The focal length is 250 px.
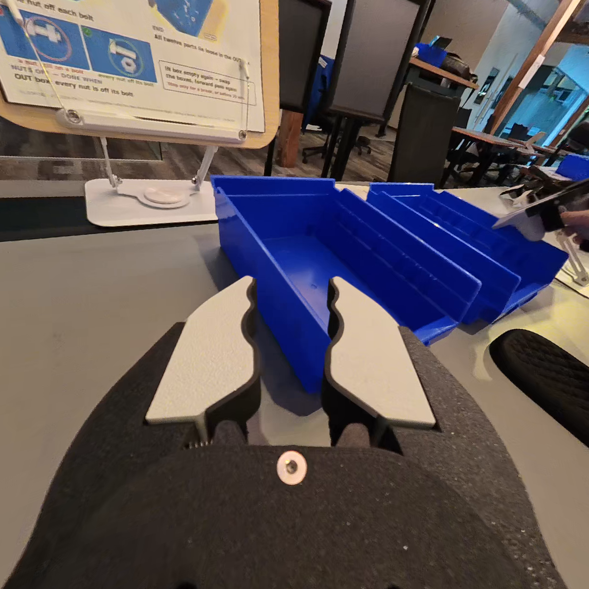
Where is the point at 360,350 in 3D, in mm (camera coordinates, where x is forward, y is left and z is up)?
(82, -22, -19)

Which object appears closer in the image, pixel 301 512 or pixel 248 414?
pixel 301 512

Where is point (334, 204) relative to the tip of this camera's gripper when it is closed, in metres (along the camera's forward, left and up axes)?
(0.279, -0.070, 0.146)

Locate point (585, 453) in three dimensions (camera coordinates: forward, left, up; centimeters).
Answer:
(26.2, -30.9, -16.9)

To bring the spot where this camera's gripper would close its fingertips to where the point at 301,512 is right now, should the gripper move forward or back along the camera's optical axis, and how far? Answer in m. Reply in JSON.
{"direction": "back", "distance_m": 0.101}

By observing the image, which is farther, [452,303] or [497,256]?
[497,256]

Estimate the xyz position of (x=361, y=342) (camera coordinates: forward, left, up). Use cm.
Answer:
(8.6, -2.3, -1.7)

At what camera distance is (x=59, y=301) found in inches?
10.13

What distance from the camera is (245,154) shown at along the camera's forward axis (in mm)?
3066

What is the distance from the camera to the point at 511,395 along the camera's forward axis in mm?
298

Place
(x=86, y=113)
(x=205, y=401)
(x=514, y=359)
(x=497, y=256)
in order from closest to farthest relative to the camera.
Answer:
(x=205, y=401) → (x=86, y=113) → (x=514, y=359) → (x=497, y=256)

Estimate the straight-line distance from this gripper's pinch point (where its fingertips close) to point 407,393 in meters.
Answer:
0.089

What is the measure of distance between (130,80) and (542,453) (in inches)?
23.55

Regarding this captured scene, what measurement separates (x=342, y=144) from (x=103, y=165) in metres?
2.187

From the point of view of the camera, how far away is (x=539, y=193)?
1.155 metres

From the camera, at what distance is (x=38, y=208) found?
1.166ft

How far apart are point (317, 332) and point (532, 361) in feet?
1.075

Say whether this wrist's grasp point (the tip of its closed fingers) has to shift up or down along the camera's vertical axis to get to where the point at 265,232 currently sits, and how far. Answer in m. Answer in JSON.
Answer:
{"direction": "up", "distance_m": 0.096}

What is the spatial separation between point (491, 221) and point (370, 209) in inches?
11.49

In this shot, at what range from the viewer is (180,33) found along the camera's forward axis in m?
0.293

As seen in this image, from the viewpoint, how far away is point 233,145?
14.70 inches

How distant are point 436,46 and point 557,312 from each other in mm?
2389

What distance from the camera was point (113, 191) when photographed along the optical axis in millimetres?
426

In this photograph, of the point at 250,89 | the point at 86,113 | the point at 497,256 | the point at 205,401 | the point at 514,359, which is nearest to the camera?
the point at 205,401

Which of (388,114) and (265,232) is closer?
(265,232)

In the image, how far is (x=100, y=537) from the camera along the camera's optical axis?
0.132 feet

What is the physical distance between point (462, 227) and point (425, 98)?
34.85 inches
